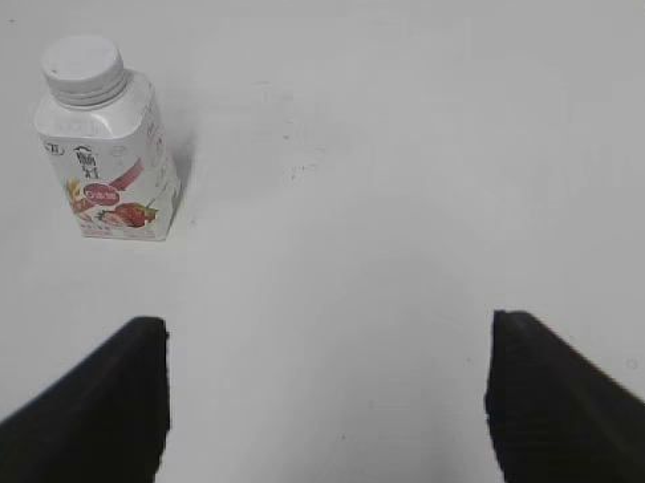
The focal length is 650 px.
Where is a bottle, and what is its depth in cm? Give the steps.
Pixel: (106, 161)
Edge pixels: (74, 36), (130, 239)
Span in the image = sqrt((130 - 74)**2 + (239 - 36)**2) = 211 px
Physical span ~ 12.6 cm
Distance = focal length * physical span / span in the image = 650 * 12.6 / 211 = 38.8 cm
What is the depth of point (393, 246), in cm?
42.0
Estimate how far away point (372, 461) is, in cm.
33.8
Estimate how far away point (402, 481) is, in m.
0.33
